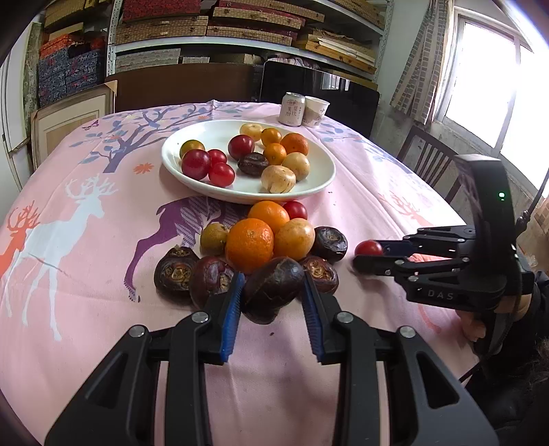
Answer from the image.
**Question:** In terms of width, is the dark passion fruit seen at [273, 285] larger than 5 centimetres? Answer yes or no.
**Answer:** no

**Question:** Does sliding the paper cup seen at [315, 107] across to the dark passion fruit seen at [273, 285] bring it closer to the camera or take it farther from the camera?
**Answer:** closer

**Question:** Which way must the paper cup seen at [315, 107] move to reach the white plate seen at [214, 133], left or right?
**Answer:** left

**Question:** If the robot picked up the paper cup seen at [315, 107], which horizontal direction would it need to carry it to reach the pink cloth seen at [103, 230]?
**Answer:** left

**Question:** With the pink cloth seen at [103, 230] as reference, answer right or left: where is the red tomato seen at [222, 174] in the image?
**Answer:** right

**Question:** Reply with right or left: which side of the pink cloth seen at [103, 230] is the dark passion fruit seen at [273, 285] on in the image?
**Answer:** right

